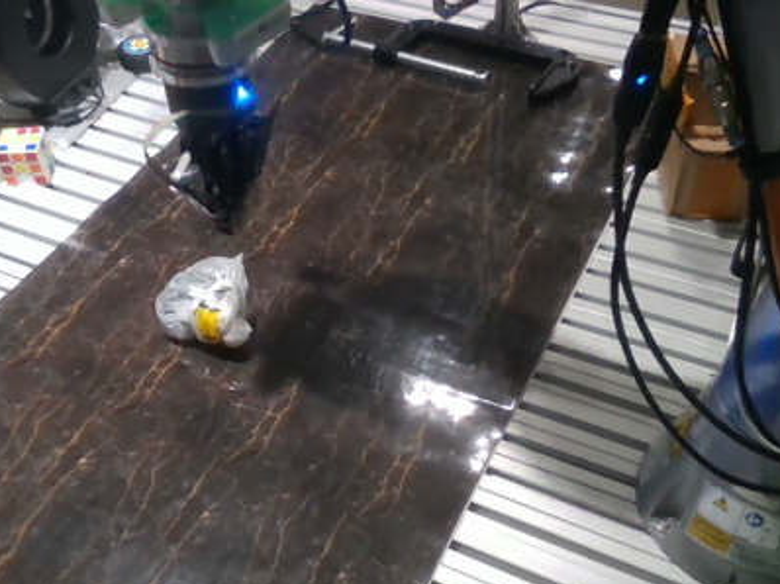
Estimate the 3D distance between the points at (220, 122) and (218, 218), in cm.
12.2
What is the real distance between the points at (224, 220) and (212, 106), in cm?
13.7
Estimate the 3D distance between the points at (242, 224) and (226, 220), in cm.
2.4
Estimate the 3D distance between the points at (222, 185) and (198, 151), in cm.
4.8
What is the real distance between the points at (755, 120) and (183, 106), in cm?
45.7
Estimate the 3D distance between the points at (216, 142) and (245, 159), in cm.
4.3
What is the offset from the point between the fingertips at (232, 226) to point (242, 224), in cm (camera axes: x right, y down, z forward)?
1.0, -0.1, -0.3
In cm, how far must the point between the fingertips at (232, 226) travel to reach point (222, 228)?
2.1
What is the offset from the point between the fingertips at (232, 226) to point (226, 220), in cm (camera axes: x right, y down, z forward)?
-0.2, -0.2, -2.4
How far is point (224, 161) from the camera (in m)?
0.804
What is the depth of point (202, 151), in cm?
78.7
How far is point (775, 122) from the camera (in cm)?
48.5
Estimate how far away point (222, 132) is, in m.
0.769
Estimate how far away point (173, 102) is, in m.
0.763
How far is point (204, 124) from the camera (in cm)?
76.1
